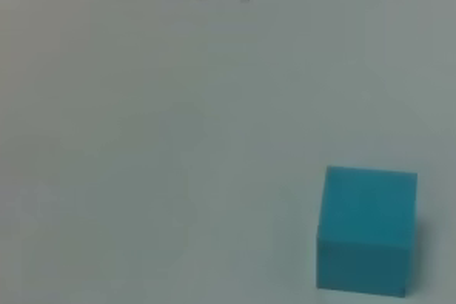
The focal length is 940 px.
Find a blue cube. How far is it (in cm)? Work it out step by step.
Pixel: (365, 244)
Endpoints: (361, 291), (372, 170)
Span in pixels = sqrt((372 - 361)^2 + (291 - 170)^2) = 121 px
True span: about 5.4 cm
Depth = focal length * true span / span in pixels = 940 * 5.4 / 121 = 42.0 cm
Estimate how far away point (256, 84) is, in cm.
50.9
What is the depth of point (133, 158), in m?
0.48
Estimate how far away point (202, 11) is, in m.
0.55
